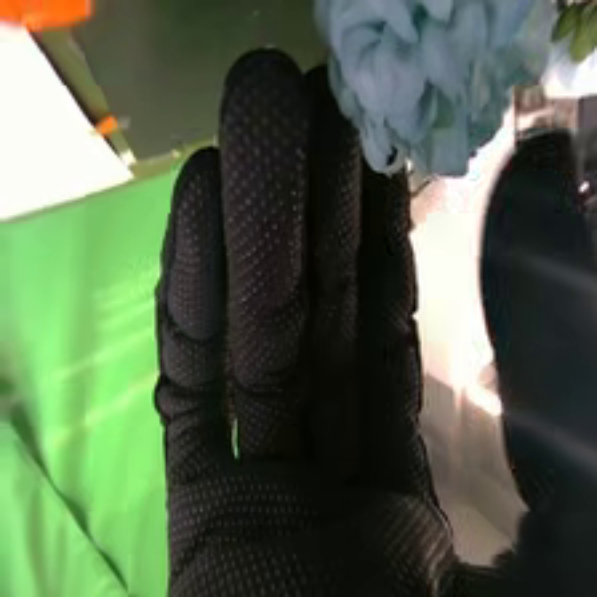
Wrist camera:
Depth to the surface at (107,294), please. In inches, please.
Maybe 41.2 inches.
Depth to the surface at (22,369), please. In inches, please.
Maybe 39.1 inches.
Depth to the surface at (145,310), please. In inches, please.
Maybe 43.0 inches.
Depth to the surface at (19,377), please. In inches, please.
Maybe 39.0 inches.
Depth to the surface at (9,299), please. In inches, please.
Maybe 38.1 inches.
Depth to the surface at (94,513), please. In inches, please.
Maybe 43.0 inches.
Depth of the surface at (137,462) from the viewer? In inches, please.
Somewhere near 44.3 inches.
